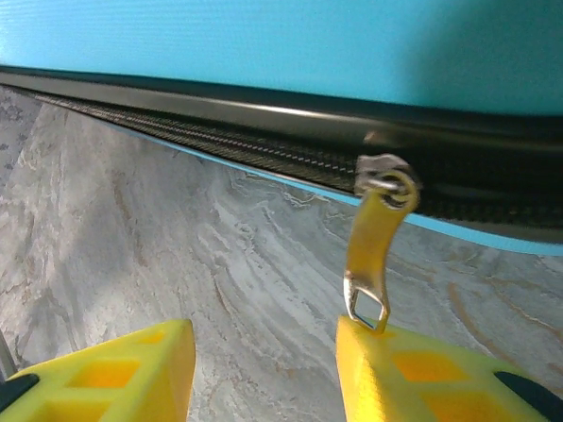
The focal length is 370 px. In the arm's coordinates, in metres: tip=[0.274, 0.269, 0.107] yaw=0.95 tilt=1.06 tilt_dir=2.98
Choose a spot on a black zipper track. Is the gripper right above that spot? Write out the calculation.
Black zipper track: at (471, 185)
Spot straight below the gripper: (394, 349)
Gap right in the image ~ 0.055 m
Gap up in the image ~ 0.017 m
Image right, in the arm's axes = (cos(yaw), sin(yaw)) = (cos(0.95), sin(0.95)) = (0.582, 0.813)
Image up, in the arm's axes = (-sin(yaw), cos(yaw)) = (-0.813, 0.582)
Move = gap right * image right + gap up * image up = 0.055 * (0.582, 0.813) + 0.017 * (-0.813, 0.582) = (0.018, 0.055) m
Goal = tip + move = (0.274, 0.269) + (0.018, 0.055) = (0.292, 0.324) m
Distance to move = sqrt(0.018**2 + 0.055**2) = 0.058 m
Lined up (within 0.02 m)? 0.058 >= 0.02, so no
